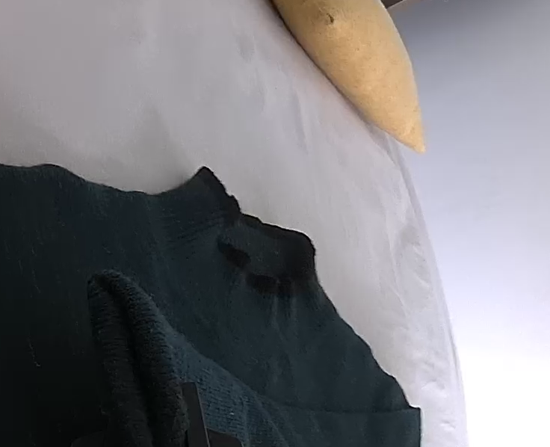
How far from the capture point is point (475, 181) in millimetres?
2090

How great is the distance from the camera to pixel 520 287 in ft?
5.976

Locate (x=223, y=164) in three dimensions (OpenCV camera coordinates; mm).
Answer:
(-39, -46, 356)

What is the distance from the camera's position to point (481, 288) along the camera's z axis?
6.271 feet

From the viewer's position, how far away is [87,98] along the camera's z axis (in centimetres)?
25.6

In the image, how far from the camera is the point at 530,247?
6.061ft

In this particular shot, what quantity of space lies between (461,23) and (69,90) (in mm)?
2756

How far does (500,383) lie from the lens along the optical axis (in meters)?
1.725

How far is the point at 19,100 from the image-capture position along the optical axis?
209 mm

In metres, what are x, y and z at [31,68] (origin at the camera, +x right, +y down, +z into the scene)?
(-0.131, -0.093, 0.226)

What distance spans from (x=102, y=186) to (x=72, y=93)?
67 millimetres

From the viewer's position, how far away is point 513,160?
2.024 metres

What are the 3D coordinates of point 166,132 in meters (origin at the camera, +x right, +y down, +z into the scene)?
(-0.073, -0.064, 0.312)

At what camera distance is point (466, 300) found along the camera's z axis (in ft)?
6.337
